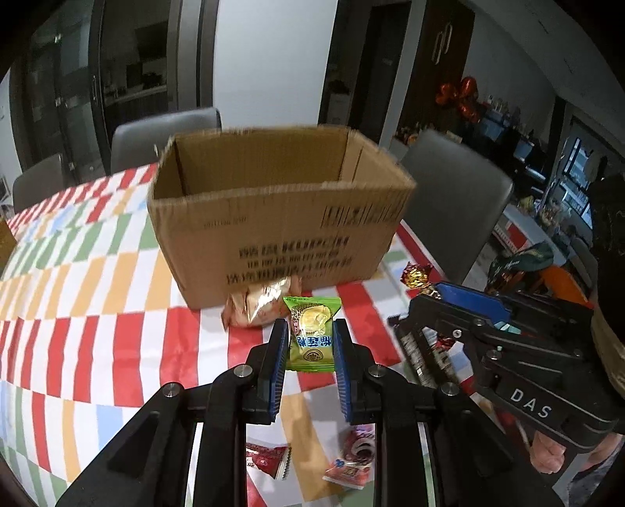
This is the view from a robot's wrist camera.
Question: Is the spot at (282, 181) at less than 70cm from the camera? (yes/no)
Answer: yes

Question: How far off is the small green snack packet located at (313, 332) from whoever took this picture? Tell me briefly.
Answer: Roughly 11.3cm.

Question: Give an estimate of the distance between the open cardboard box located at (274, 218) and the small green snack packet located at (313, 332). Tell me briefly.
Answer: Roughly 10.1cm.

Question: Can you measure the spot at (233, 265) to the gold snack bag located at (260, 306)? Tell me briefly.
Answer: Straight line: 4.4cm.

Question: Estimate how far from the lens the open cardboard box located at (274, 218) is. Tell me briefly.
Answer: 18.1cm or so.

